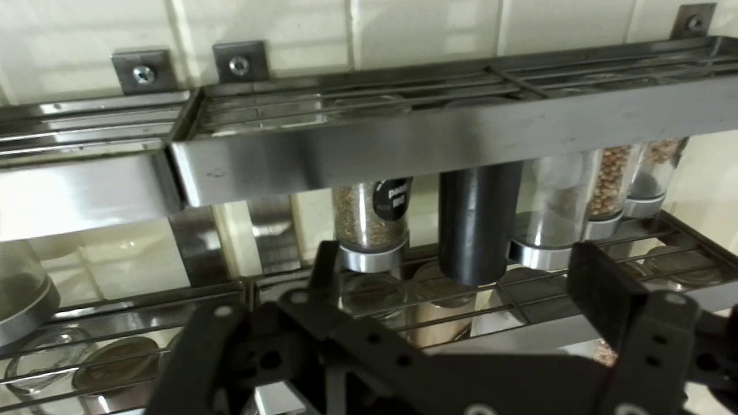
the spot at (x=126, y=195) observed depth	14.3 centimeters
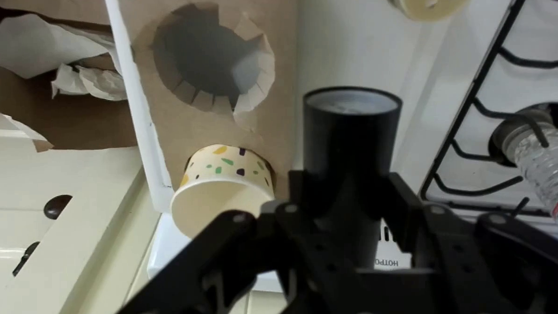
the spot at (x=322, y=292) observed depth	7.8 centimeters
